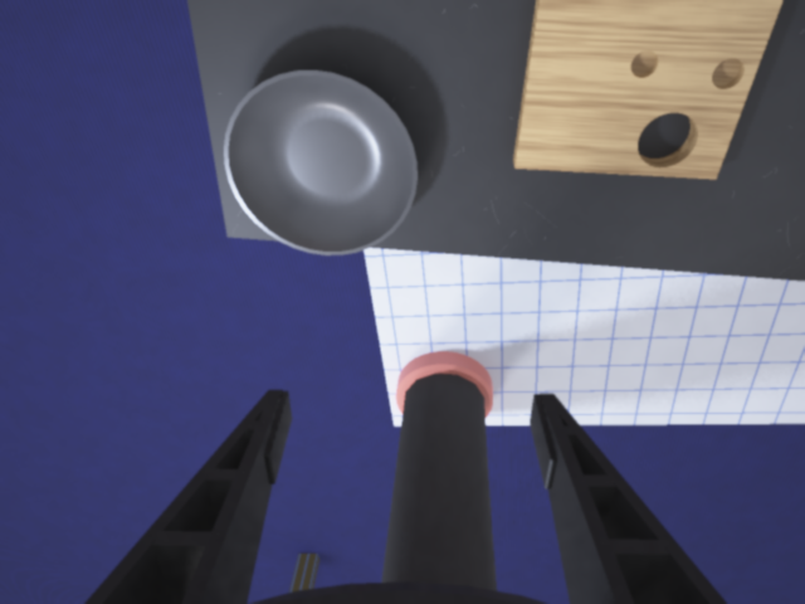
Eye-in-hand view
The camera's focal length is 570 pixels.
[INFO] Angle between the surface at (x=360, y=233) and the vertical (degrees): 42
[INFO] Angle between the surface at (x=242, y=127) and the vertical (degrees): 38
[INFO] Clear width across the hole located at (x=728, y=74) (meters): 0.02
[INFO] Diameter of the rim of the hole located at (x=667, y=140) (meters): 0.04
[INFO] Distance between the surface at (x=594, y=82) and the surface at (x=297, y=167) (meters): 0.21
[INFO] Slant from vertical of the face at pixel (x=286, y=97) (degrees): 52
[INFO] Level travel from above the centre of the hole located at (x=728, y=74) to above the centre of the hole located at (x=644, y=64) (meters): 0.05
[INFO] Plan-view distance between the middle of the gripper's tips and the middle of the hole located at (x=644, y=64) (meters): 0.12
